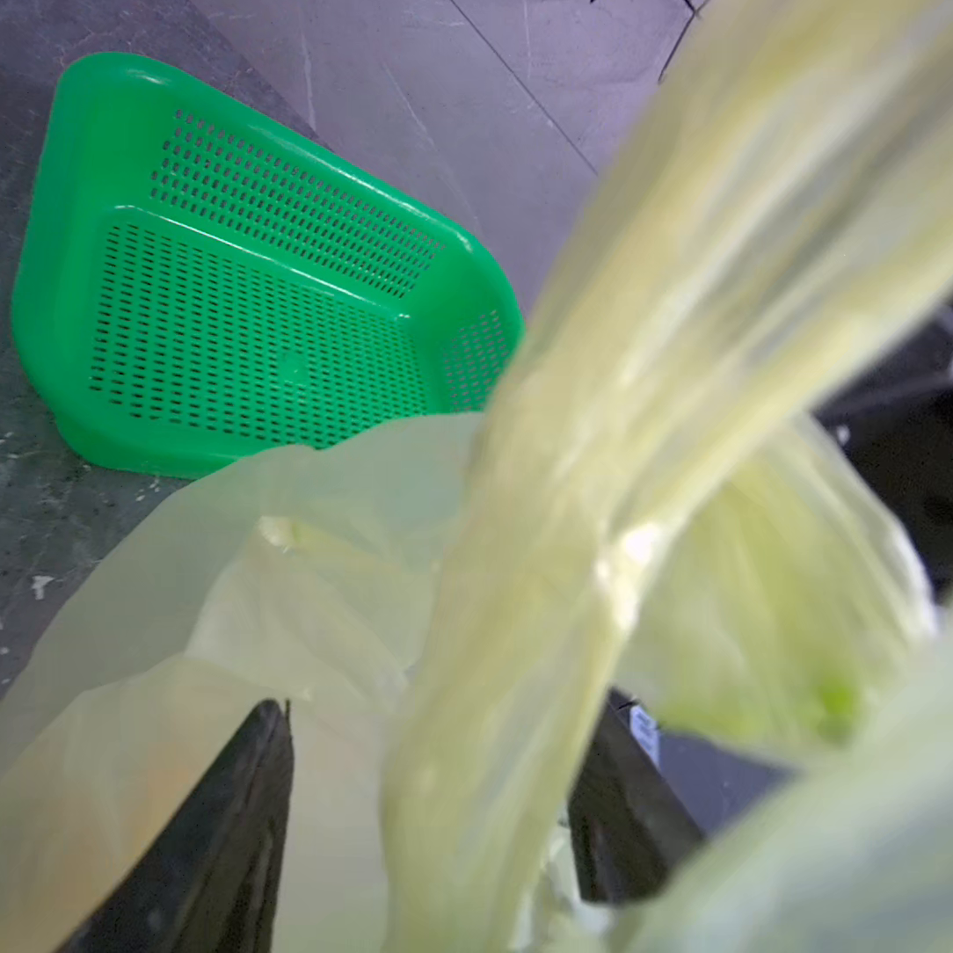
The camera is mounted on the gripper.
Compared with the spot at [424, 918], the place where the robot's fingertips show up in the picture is higher.
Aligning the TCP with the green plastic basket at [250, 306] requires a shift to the left.
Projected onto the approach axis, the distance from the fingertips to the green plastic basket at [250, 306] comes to 38.1 centimetres.
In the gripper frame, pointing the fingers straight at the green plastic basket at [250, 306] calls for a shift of 13.7 centimetres left and 5.6 centimetres down.
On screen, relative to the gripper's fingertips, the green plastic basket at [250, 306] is higher.
